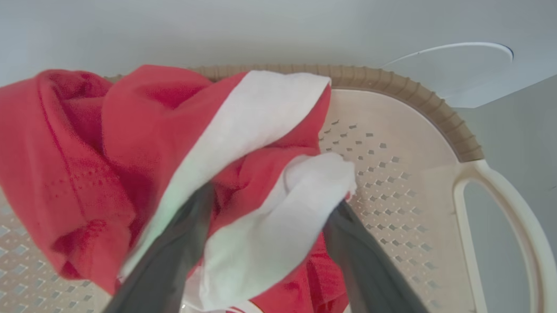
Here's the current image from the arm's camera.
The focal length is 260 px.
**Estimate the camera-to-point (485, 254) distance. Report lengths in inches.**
13.5 inches

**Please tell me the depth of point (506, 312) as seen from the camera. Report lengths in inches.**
13.3 inches

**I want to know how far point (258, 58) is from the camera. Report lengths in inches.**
7.0 inches

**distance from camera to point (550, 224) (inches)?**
15.0 inches

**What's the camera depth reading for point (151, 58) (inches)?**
6.5 inches

